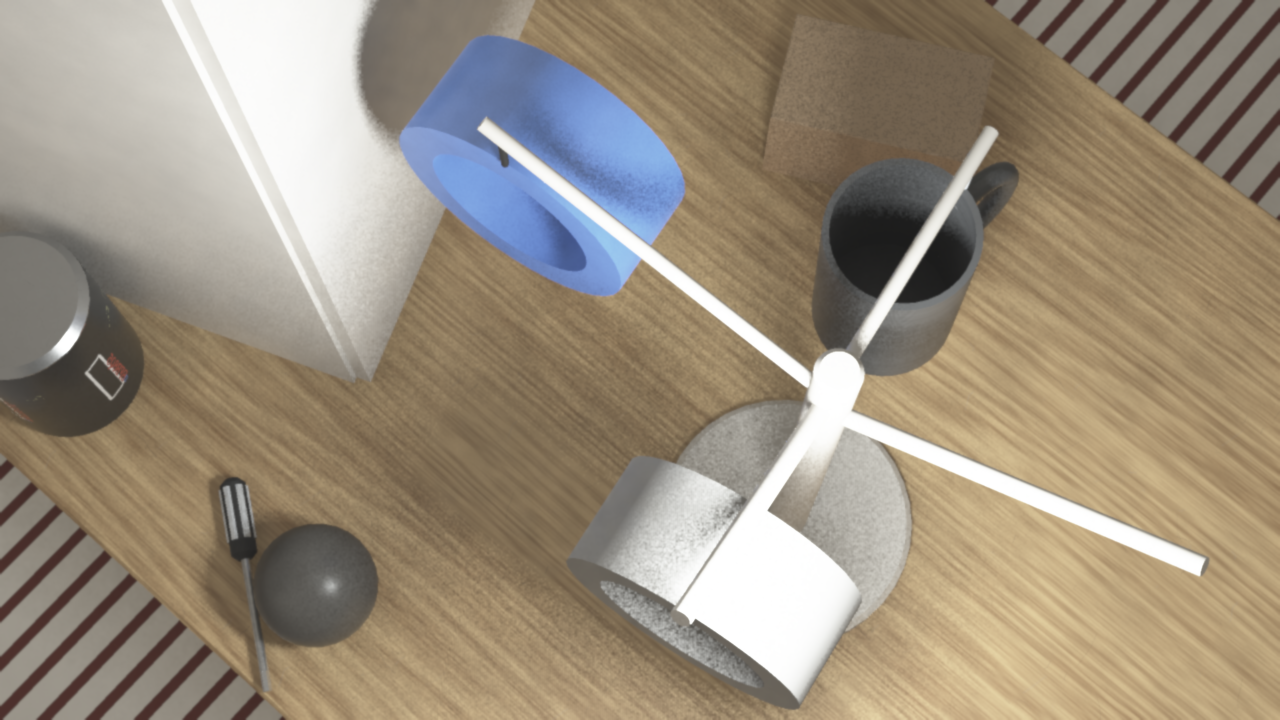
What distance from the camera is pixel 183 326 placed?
97.3cm

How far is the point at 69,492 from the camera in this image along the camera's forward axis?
94.5 cm

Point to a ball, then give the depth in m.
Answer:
(315, 585), 0.871 m

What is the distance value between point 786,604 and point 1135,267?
0.393m

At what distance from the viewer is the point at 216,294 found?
89.3 cm

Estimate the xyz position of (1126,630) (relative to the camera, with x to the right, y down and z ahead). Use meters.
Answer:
(0.245, 0.136, 0.925)

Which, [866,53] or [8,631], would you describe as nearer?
[866,53]

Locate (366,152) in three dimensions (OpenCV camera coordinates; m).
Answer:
(-0.121, -0.092, 0.814)

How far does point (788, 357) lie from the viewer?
2.338ft

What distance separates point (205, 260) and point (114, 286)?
135 millimetres

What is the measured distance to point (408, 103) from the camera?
2.799 feet

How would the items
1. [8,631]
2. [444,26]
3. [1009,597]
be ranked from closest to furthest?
[444,26] < [1009,597] < [8,631]

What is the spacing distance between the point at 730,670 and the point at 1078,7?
3.853 feet

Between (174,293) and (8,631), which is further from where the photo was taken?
(8,631)

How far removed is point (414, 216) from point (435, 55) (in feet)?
0.321

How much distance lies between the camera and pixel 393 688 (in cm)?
91.5

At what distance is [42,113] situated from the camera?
0.725 m

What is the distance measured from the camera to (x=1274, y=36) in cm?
175.0
